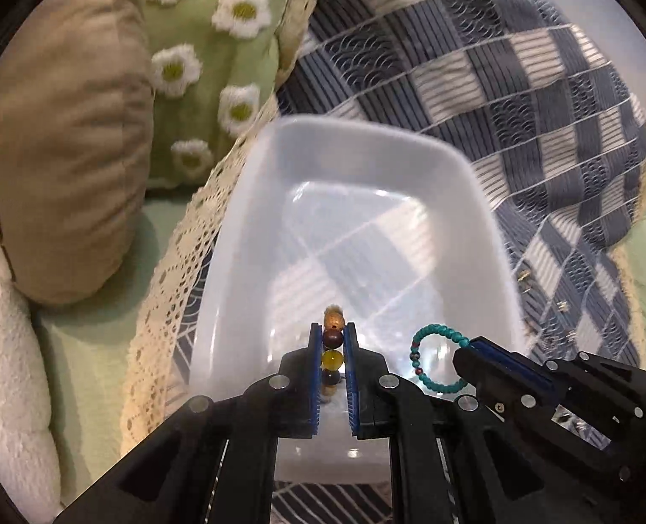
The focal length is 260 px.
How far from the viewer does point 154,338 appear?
16.6 cm

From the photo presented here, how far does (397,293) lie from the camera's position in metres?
0.23

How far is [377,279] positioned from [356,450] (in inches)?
5.79

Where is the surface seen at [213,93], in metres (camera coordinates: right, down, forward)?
(-0.086, -0.131, 0.159)

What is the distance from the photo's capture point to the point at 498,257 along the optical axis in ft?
0.57

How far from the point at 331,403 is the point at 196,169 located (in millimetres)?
233

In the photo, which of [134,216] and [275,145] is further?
[275,145]

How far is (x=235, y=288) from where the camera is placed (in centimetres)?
15.0

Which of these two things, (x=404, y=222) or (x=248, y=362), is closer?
(x=248, y=362)

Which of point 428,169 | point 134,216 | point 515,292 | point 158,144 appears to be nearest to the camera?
point 134,216

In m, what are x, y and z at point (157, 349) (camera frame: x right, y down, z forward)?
(-0.130, 0.068, 0.166)

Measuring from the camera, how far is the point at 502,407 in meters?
0.08

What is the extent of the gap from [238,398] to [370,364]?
0.158 feet

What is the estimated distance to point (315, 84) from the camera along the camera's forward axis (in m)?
0.23

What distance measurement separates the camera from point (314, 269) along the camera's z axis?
0.743 feet

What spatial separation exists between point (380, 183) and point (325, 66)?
5.84 inches

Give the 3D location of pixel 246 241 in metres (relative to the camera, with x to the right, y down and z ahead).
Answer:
(-0.050, -0.013, 0.167)

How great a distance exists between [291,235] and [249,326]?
0.10 metres

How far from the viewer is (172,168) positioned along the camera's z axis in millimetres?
210

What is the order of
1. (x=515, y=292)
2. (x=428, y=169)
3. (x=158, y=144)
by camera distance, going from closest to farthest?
(x=515, y=292)
(x=158, y=144)
(x=428, y=169)

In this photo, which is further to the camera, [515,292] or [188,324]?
[188,324]

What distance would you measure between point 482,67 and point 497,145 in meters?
0.11

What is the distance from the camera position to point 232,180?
187mm
